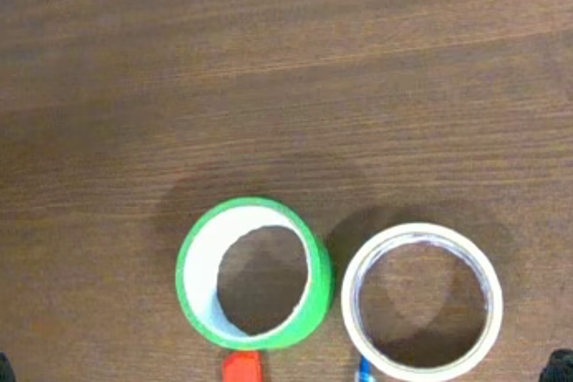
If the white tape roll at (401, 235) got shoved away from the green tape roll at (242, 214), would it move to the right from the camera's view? yes
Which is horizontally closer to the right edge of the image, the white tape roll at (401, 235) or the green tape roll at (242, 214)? the white tape roll
